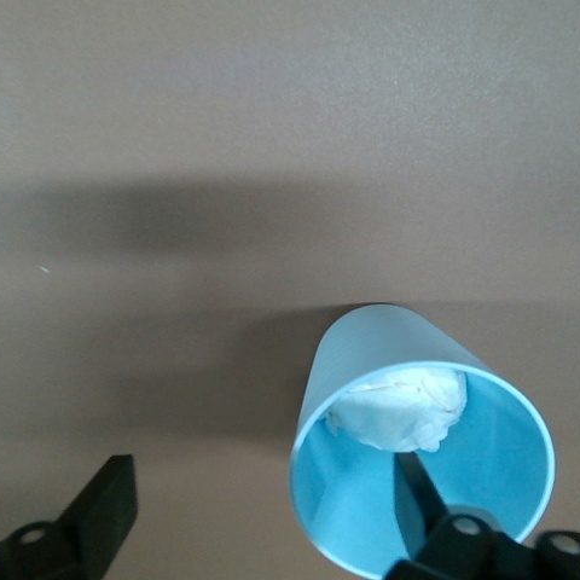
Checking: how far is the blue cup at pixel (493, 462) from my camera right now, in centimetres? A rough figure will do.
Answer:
The range from the camera to the blue cup at pixel (493, 462) is 15 centimetres.
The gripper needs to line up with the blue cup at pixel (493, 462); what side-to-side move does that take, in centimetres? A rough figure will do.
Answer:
Seen from the wrist camera, the blue cup at pixel (493, 462) is offset from the fingertips by 8 centimetres right.
